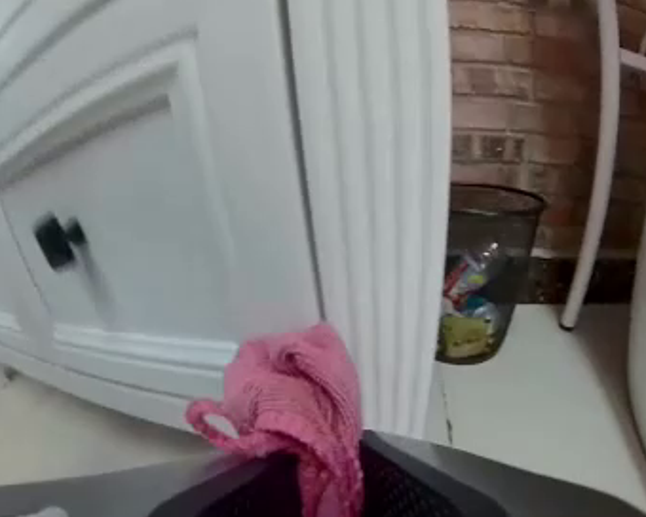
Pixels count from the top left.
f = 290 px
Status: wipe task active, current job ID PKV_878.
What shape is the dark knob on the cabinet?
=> Roughly square
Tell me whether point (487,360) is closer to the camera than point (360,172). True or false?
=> False.
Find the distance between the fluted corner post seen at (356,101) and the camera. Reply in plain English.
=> Its depth is about 90 millimeters.
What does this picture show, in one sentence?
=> A gripper is holding a pink cloth against a white cabinet, with a mesh waste bin and a brick wall off to the right.
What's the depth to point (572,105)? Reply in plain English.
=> Estimated at 420 millimeters.
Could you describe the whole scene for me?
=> A gripper holds a pink cloth with a small loop up against a white cabinet that has paneled fronts and a dark knob. To the right, a dark mesh bin with some trash in it stands on a pale floor in front of a brick wall. Part of a white metal frame is visible at the right edge.
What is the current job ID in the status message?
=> The current job ID is PKV_878.
